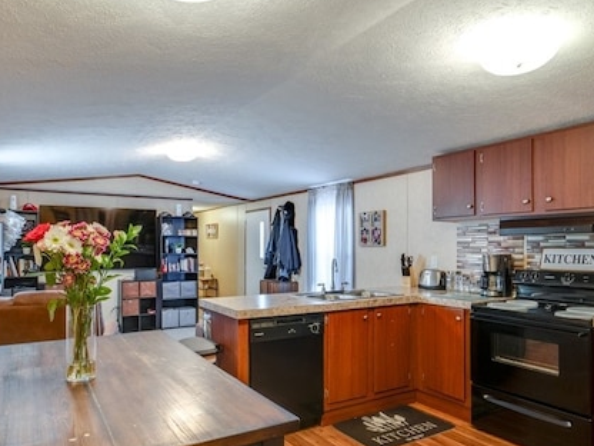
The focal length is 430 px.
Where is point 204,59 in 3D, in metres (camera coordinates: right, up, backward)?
(-0.47, 0.83, -2.16)

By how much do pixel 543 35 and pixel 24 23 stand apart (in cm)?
214

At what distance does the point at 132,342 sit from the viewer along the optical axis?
2.04 m

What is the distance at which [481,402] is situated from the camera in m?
3.07

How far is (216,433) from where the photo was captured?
42.6 inches

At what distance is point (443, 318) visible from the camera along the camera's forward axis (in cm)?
341

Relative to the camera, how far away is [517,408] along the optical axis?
113 inches

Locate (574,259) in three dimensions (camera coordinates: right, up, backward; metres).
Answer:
(1.99, -0.27, -3.27)

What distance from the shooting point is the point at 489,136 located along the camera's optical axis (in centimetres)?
338

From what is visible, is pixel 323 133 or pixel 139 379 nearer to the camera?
pixel 139 379

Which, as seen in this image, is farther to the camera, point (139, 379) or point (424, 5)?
point (424, 5)

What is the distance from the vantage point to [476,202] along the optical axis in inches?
140

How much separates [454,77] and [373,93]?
477 millimetres

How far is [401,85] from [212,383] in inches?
78.6

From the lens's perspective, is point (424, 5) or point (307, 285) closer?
point (424, 5)

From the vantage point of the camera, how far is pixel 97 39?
1840mm

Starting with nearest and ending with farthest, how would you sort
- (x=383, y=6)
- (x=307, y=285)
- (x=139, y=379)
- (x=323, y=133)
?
(x=139, y=379) < (x=383, y=6) < (x=323, y=133) < (x=307, y=285)

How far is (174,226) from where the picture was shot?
22.6 ft

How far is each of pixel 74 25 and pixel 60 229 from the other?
0.87 m

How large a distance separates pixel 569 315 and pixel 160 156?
4078 millimetres

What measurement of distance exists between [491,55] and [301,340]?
6.71 ft

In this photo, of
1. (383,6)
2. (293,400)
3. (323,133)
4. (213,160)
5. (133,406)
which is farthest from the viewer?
(213,160)

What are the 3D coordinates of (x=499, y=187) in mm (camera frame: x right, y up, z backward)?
(1519, 259, -3403)
